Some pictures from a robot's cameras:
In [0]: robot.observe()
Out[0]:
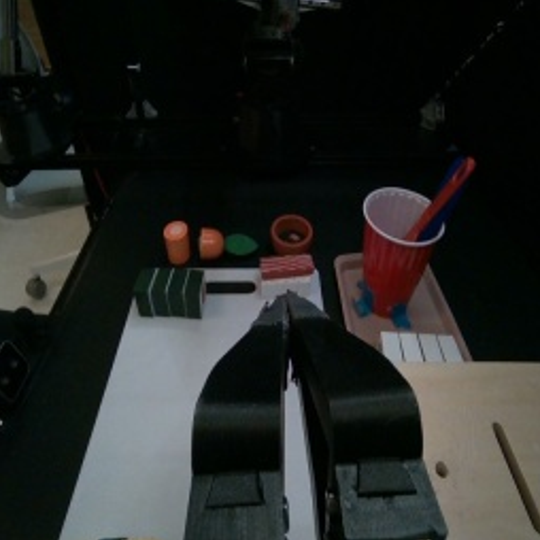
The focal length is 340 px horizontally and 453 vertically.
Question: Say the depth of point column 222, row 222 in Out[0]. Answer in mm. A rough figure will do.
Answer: about 665 millimeters

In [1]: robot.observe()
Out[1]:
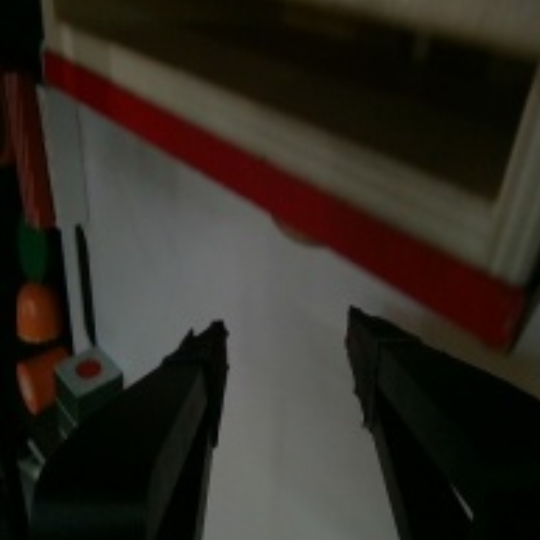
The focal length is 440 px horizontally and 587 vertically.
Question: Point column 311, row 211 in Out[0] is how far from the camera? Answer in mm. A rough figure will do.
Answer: about 694 millimeters

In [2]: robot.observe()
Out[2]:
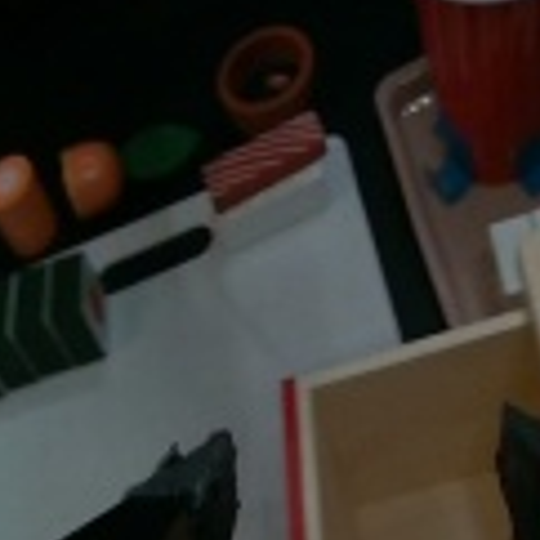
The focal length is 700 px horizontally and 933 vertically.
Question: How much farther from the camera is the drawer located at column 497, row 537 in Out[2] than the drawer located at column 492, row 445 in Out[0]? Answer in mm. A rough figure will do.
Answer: 76 millimeters

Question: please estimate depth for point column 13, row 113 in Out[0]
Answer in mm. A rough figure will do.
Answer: about 732 millimeters

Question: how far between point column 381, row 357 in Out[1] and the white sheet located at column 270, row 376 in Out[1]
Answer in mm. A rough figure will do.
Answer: about 138 millimeters

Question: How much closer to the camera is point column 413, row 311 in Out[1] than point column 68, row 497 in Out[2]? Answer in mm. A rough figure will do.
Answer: 251 millimeters

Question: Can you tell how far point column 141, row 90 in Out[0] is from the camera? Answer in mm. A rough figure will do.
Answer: about 929 millimeters

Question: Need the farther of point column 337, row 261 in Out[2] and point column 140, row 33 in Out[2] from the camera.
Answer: point column 140, row 33 in Out[2]

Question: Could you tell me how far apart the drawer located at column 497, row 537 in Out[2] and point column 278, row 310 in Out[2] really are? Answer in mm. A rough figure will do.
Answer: about 184 millimeters

